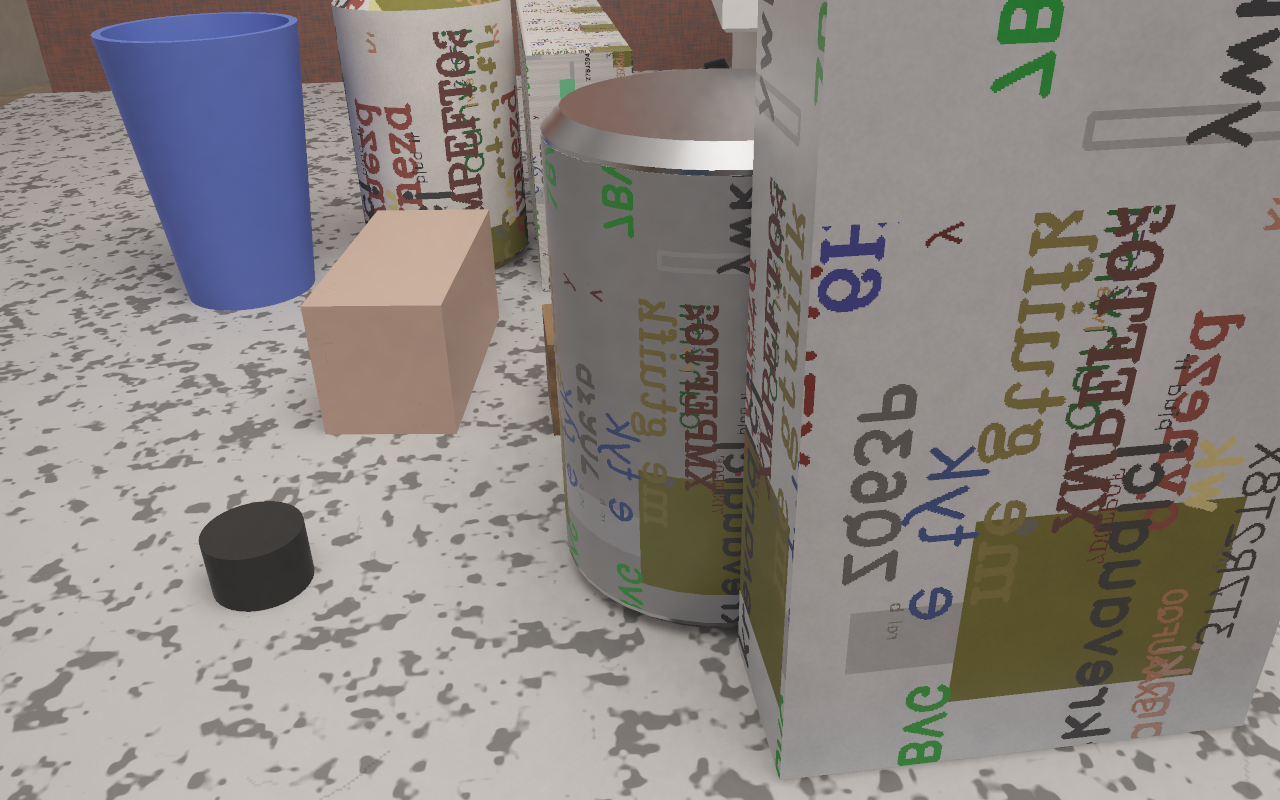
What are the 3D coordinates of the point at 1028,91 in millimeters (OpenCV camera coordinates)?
(51, -41, 136)

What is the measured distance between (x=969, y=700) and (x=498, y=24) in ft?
0.994

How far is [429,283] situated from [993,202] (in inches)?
7.79

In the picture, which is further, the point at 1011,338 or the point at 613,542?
the point at 613,542

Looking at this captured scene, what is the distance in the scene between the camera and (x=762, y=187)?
6.66 inches

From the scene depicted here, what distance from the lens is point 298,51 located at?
0.381 meters

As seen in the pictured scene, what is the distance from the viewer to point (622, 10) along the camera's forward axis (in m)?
0.841

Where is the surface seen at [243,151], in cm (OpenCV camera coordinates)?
(-14.2, -8.9, 36.8)

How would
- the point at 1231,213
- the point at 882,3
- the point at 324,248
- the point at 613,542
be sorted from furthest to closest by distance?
the point at 324,248
the point at 613,542
the point at 1231,213
the point at 882,3

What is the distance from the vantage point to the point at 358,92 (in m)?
0.390

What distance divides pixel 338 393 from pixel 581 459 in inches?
4.43

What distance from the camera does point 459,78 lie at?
0.383 meters

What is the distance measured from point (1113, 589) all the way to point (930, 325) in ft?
0.220

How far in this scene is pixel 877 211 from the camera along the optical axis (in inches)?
5.56

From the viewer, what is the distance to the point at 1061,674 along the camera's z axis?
189 mm

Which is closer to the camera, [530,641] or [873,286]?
[873,286]

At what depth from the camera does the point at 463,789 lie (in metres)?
0.193
